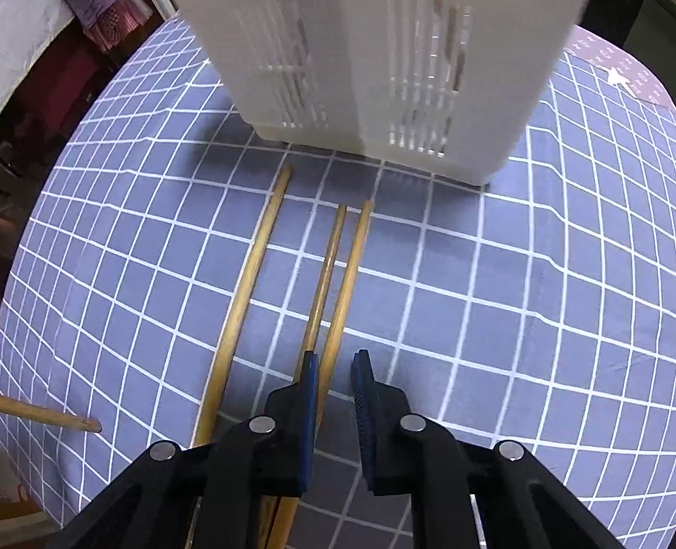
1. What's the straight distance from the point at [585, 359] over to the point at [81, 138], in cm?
approximately 41.1cm
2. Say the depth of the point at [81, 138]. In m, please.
approximately 0.213m
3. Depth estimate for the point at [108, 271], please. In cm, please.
approximately 16.2cm
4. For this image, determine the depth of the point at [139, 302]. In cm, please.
approximately 15.3cm
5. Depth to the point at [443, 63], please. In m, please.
approximately 0.083m
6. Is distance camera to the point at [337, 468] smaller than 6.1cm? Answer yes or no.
no
